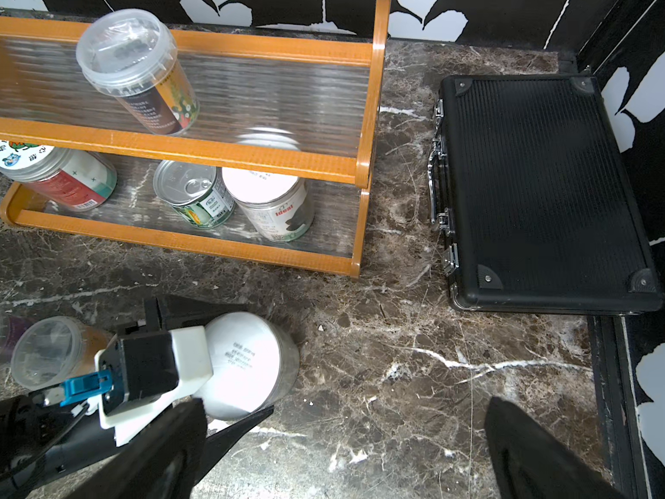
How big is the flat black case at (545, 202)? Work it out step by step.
Real span ≈ 29.6 cm
Edge pixels: (544, 75), (547, 313)
Apparent span = sqrt((547 - 544)^2 + (313 - 75)^2) = 238 px
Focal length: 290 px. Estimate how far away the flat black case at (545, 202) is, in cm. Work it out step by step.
Distance = focal length * real span / apparent span = 290 * 29.6 / 238 = 36.1 cm
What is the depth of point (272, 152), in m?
0.256
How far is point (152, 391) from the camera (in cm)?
18.5
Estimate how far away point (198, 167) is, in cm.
35.0
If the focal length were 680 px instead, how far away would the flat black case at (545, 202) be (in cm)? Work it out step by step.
Distance = focal length * real span / apparent span = 680 * 29.6 / 238 = 84.6 cm
